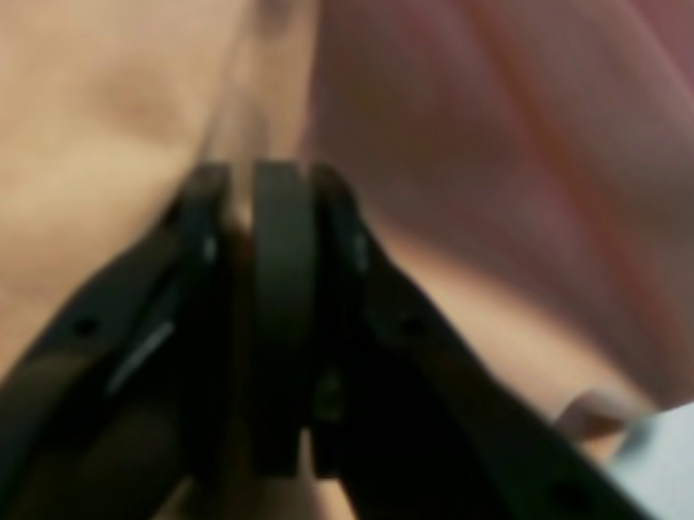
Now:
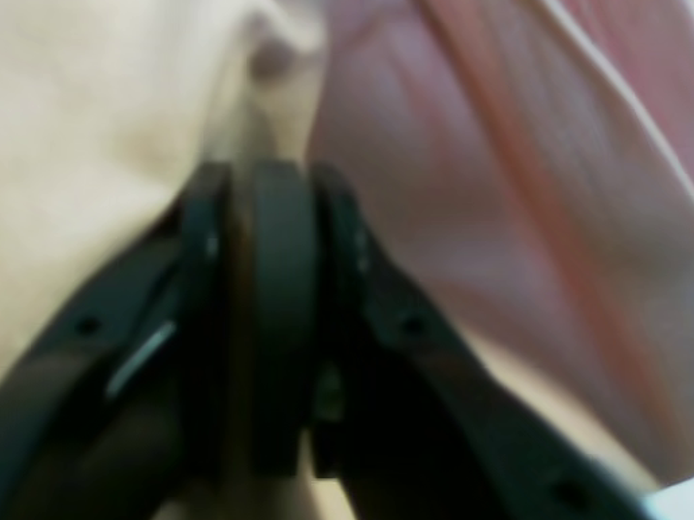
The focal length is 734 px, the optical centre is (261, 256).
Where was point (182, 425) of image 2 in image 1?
on the gripper
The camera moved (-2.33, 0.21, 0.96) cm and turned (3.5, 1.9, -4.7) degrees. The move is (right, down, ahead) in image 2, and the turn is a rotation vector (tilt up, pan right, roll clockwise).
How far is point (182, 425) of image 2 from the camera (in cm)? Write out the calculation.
Same point in image 1: it moves with the camera, so can't triangulate
Depth ≈ 9.6 cm
